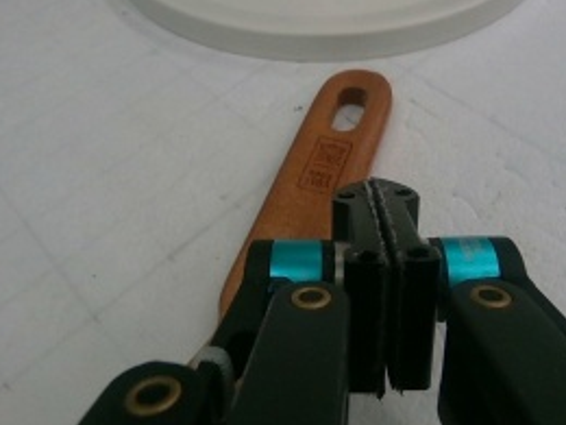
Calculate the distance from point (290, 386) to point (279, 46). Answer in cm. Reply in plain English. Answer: A string stretched from point (290, 386) to point (279, 46) would measure 14 cm.
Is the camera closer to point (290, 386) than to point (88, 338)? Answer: yes
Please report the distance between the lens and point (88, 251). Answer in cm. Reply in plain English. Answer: The depth of point (88, 251) is 13 cm.
